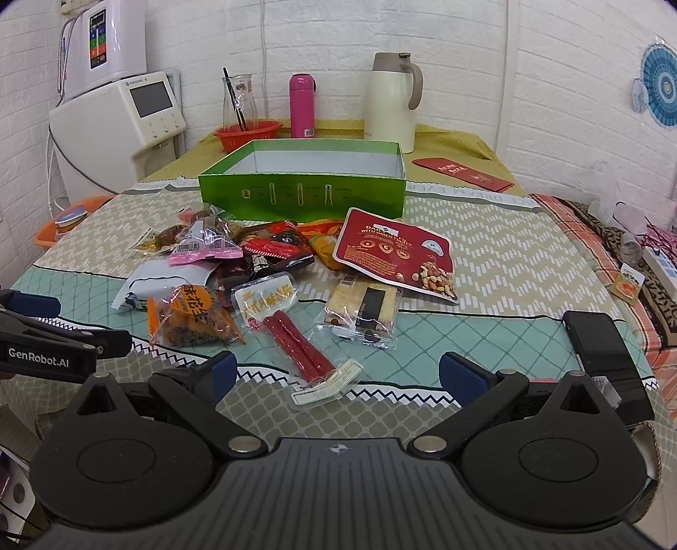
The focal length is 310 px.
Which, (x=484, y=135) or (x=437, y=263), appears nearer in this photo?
(x=437, y=263)

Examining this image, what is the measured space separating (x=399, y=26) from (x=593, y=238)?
2.354 feet

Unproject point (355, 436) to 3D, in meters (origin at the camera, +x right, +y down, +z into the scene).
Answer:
(0.010, 0.102, 0.183)

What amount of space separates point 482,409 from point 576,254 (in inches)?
16.39

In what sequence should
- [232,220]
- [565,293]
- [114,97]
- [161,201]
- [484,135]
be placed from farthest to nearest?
[484,135] → [114,97] → [161,201] → [232,220] → [565,293]

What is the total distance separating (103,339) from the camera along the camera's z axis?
14.7cm

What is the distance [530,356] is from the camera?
229 millimetres

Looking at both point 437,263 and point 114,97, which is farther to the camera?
point 114,97

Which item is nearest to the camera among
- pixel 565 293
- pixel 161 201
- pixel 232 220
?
pixel 565 293

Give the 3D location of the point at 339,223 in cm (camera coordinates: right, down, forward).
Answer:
(0.0, -6.2, 37.4)

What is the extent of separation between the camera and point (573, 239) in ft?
1.843

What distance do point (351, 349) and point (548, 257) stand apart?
294mm

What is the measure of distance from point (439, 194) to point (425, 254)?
0.751 ft

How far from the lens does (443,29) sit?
60.7 centimetres

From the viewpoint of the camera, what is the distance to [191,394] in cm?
7.3

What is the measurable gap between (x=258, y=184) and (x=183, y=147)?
0.715 meters

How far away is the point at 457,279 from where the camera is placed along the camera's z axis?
1.038ft

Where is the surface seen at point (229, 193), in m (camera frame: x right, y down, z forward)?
(-0.148, -0.110, 0.397)

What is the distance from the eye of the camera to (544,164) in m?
0.764

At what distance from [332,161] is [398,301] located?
0.371 metres

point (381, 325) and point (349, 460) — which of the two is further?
point (381, 325)

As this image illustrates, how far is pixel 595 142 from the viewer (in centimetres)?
67.4

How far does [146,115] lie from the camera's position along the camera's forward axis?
0.659 metres
